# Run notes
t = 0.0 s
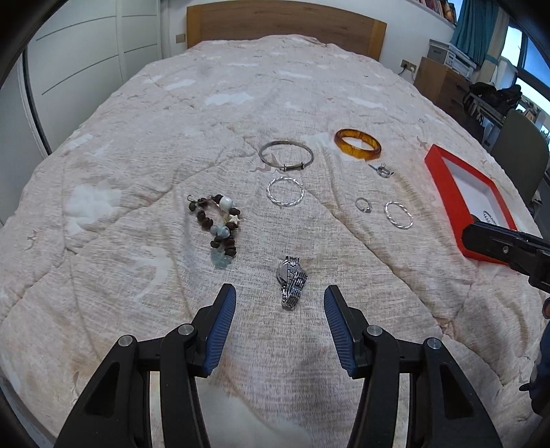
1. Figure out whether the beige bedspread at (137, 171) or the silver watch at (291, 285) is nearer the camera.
The silver watch
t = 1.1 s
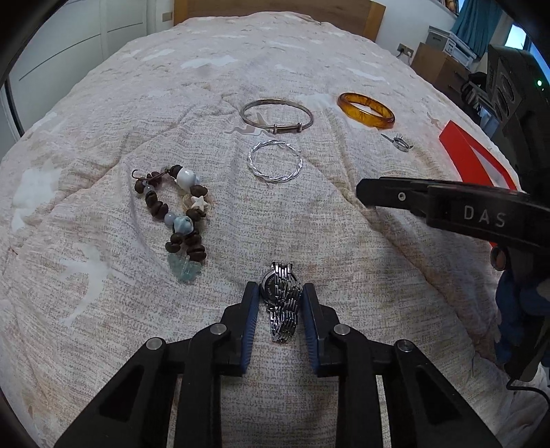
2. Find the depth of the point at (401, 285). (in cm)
11.3 cm
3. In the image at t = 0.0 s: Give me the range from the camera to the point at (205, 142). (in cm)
25.0 cm
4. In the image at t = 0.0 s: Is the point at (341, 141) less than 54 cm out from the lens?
Yes
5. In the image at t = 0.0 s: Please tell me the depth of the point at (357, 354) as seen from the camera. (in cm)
6.7 cm
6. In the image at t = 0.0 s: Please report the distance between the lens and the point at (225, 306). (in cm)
9.8 cm
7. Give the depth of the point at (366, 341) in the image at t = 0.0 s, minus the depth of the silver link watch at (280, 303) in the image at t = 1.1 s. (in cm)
-3.0 cm
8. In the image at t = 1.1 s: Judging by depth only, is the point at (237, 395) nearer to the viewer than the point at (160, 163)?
Yes
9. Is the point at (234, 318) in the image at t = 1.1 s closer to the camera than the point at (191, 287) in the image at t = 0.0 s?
Yes
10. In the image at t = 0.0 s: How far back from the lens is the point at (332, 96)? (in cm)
44.4 cm
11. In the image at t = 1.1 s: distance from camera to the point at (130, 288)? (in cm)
8.9 cm
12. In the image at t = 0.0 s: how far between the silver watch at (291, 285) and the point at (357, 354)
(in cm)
10.3 cm
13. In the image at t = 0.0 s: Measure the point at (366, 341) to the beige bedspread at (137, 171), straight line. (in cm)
27.6 cm
